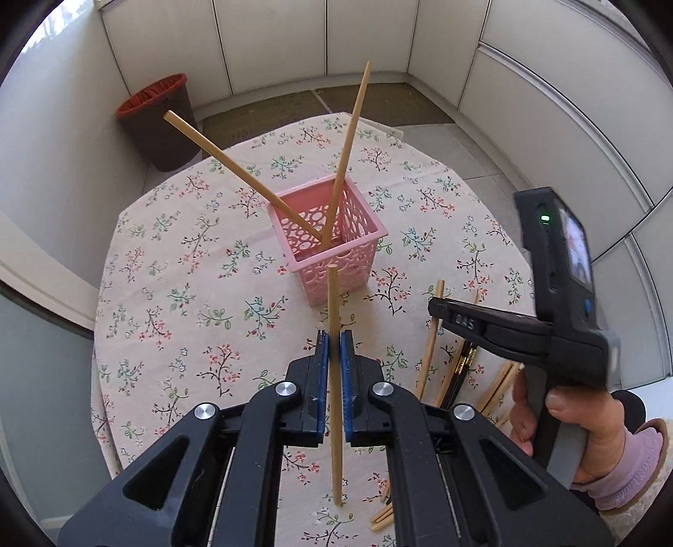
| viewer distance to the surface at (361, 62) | 85.2cm. |
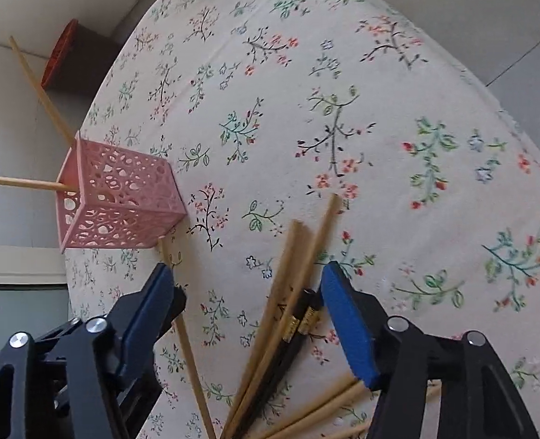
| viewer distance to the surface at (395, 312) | 15.5cm. |
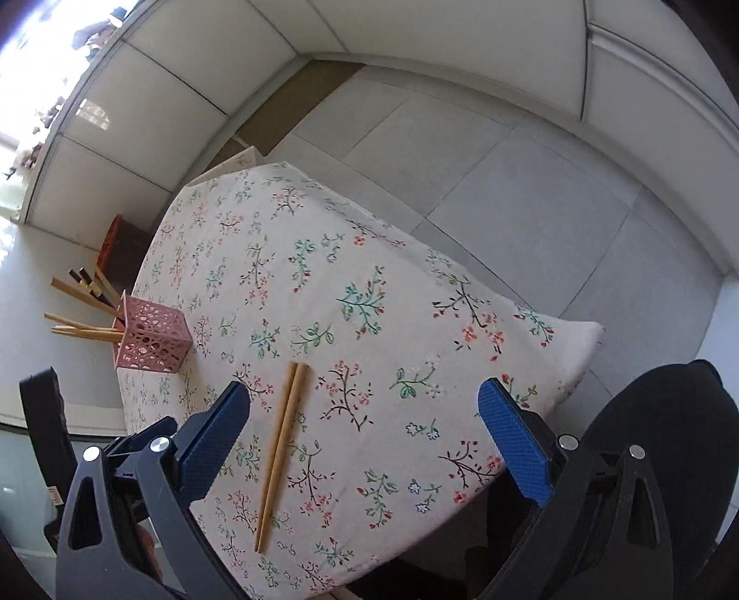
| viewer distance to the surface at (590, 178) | 37.5cm. |
